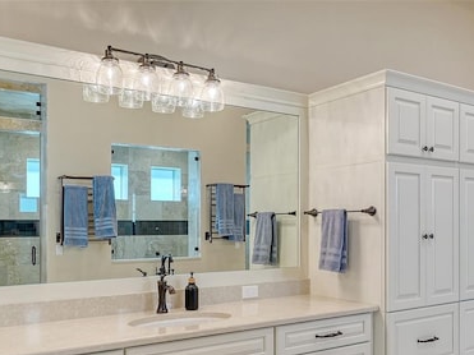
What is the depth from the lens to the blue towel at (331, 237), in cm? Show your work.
Opposite edges: (335, 209), (332, 271)
Real size across the view ≈ 37.6 cm
Size in pixels = √((335 - 332)² + (271 - 209)²) = 62 px
Focal length ≈ 490 px
Depth = focal length × real size / size in pixels = 490 × 37.6 / 62 = 297.2 cm
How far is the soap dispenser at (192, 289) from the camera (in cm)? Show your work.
Opposite edges: (192, 272), (191, 310)
Real size across the view ≈ 21.0 cm
Size in pixels = √((192 - 191)² + (310 - 272)²) = 38 px
Depth = focal length × real size / size in pixels = 490 × 21.0 / 38 = 270.8 cm
